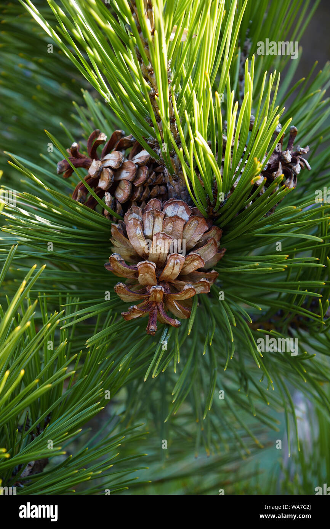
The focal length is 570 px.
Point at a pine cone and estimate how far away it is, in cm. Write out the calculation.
Position in the image: (164, 260)
Endpoints: (148, 333), (177, 200)
Size in the image = √((177 − 148)² + (333 − 200)²) = 136 px
Physical size ≈ 7.0 cm
Depth = focal length × physical size ÷ size in the image = 570 × 7.0 ÷ 136 = 29.3 cm
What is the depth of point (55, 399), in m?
0.316
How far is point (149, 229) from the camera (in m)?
0.293
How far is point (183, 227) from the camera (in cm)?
29.5
